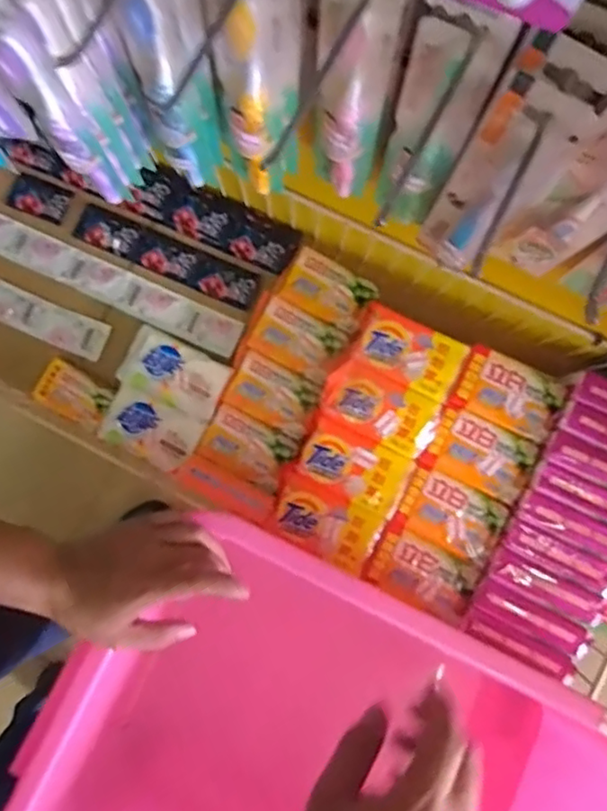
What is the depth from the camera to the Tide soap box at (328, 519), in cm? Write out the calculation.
Edge pixels: (275, 501), (379, 538)
Real size across the line of sight ≈ 11.9 cm
Size in pixels = √((379 − 275)² + (538 − 501)²) = 110 px
Focal length ≈ 600 px
Distance from the camera = focal length × real size / size in pixels = 600 × 11.9 / 110 = 64.9 cm
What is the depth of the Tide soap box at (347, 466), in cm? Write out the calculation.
Edge pixels: (304, 442), (404, 492)
Real size across the line of sight ≈ 12.1 cm
Size in pixels = √((404 − 304)² + (492 − 442)²) = 112 px
Distance from the camera = focal length × real size / size in pixels = 600 × 12.1 / 112 = 64.8 cm
